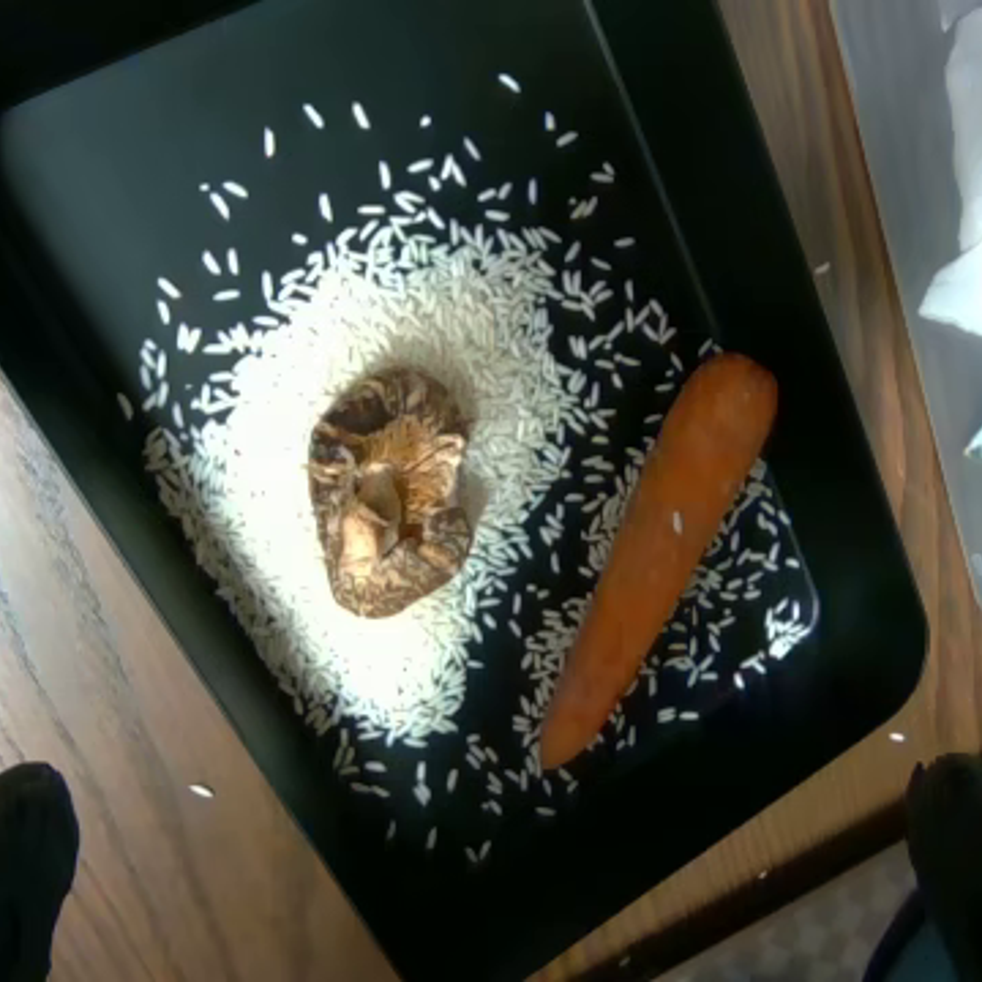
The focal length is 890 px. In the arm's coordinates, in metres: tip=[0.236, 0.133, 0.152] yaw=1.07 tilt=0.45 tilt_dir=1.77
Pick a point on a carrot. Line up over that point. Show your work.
Carrot: at (702, 454)
Spot straight below the gripper: (291, 521)
Error right in the image ~ 0.112 m
Error up in the image ~ 0.017 m
Image right, in the arm's axes = (cos(yaw), sin(yaw)) = (cos(1.07), sin(1.07)) = (0.480, 0.877)
Image up, in the arm's axes = (-sin(yaw), cos(yaw)) = (-0.877, 0.480)
Move = error right * image right + error up * image up = 0.112 * (0.480, 0.877) + 0.017 * (-0.877, 0.480) = (0.039, 0.106) m
Goal = tip + move = (0.236, 0.133) + (0.039, 0.106) = (0.275, 0.239) m
Length of the move = sqrt(0.039**2 + 0.106**2) = 0.113 m
Lined up to begin with (within 0.02 m)? 0.113 >= 0.02, so no
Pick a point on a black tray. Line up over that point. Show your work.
Black tray: at (631, 64)
Spot straight below the gripper: (291, 521)
Error right in the image ~ 0.096 m
Error up in the image ~ 0.125 m
Image right, in the arm's axes = (cos(yaw), sin(yaw)) = (cos(1.07), sin(1.07)) = (0.480, 0.877)
Image up, in the arm's axes = (-sin(yaw), cos(yaw)) = (-0.877, 0.480)
Move = error right * image right + error up * image up = 0.096 * (0.480, 0.877) + 0.125 * (-0.877, 0.480) = (-0.064, 0.144) m
Goal = tip + move = (0.236, 0.133) + (-0.064, 0.144) = (0.172, 0.277) m
Length of the move = sqrt((-0.064)**2 + 0.144**2) = 0.158 m
Lined up to begin with (within 0.02 m)? 0.158 >= 0.02, so no
